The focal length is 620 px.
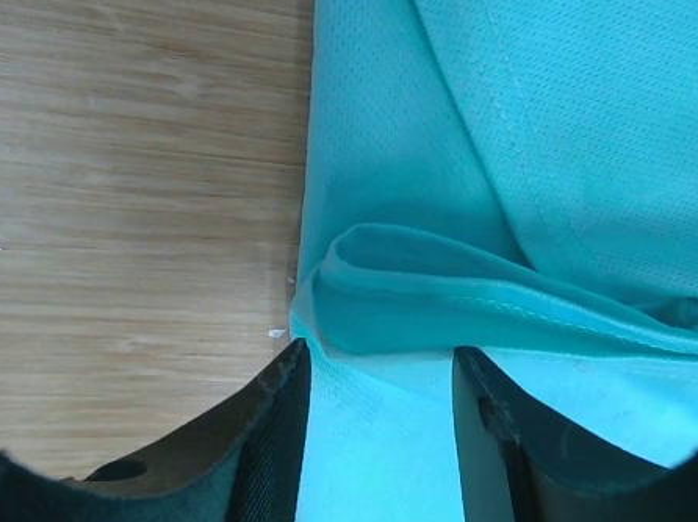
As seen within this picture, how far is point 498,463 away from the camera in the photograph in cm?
8.3

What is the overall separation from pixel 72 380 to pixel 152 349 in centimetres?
2.4

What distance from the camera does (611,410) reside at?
0.627 ft

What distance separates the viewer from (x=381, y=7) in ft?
0.434

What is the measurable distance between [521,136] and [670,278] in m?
0.062

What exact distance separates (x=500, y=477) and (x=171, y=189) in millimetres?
102

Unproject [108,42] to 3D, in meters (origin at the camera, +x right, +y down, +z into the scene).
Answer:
(-0.049, -0.044, 0.130)

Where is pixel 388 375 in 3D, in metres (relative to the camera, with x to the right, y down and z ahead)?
(0.012, 0.033, 0.176)

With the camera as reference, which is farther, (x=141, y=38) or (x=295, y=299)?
(x=295, y=299)

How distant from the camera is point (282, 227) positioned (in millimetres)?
158

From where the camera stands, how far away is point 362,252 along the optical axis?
15.1cm

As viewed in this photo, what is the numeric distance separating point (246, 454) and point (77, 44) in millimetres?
94

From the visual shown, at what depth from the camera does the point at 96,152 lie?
14.1 cm

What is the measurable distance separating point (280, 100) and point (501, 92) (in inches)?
2.00

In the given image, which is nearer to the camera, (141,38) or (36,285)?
(141,38)

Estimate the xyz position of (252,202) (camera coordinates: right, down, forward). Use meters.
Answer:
(-0.023, -0.014, 0.153)

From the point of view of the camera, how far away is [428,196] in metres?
0.154

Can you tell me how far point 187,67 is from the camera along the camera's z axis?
0.442ft

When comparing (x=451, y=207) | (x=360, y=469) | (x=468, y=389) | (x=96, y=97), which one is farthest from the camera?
(x=360, y=469)

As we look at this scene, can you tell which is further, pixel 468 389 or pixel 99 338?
pixel 99 338

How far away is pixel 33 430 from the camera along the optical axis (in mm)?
181

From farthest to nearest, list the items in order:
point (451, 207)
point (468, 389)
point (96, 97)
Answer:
point (451, 207) → point (96, 97) → point (468, 389)
